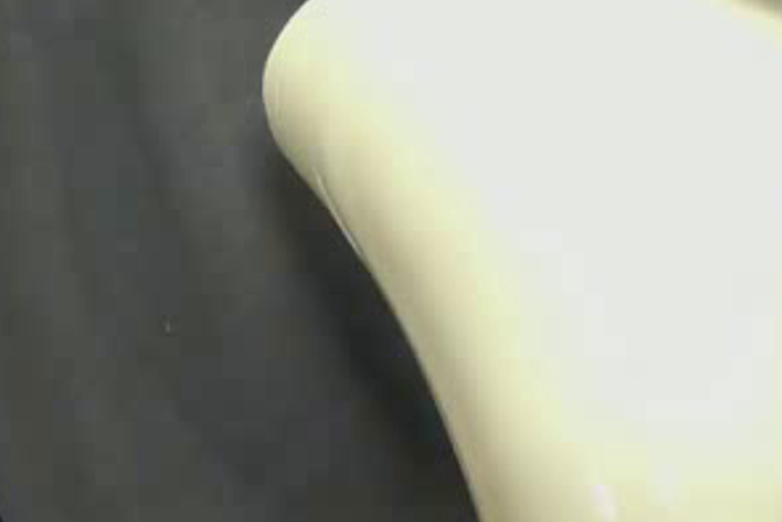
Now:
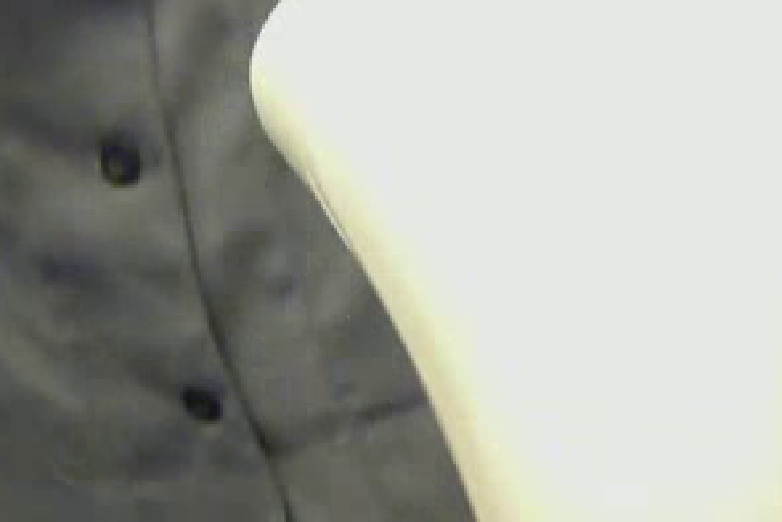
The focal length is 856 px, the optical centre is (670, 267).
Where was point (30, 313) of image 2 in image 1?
hidden
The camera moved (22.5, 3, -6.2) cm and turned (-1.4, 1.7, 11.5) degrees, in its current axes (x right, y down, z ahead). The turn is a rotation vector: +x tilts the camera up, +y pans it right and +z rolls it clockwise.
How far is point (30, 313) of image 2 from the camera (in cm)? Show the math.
Match in image 1: hidden, so can't triangulate
Depth ≈ 24.3 cm
